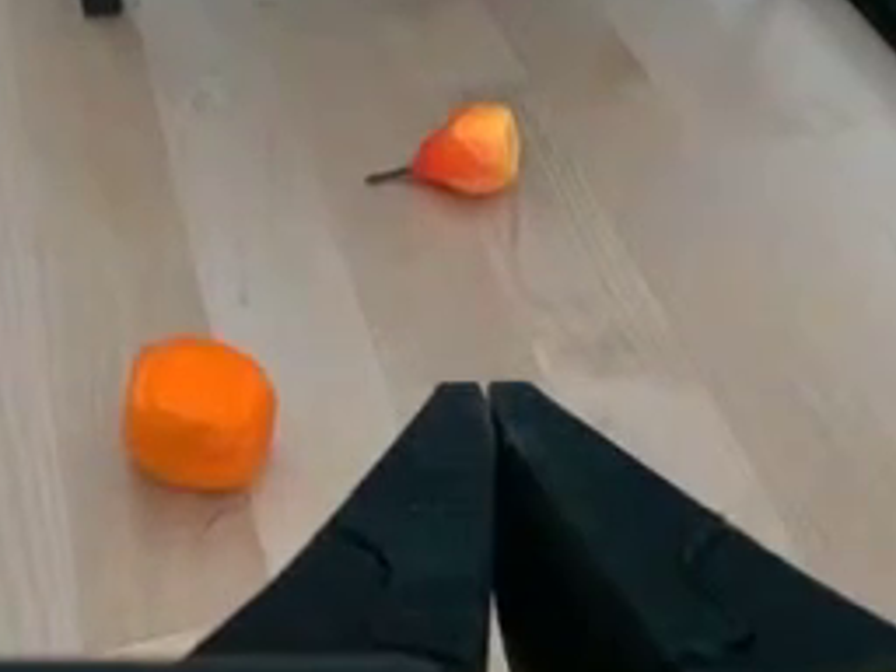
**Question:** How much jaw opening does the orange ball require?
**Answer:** 3.7 cm

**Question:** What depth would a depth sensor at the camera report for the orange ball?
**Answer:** 28.5 cm

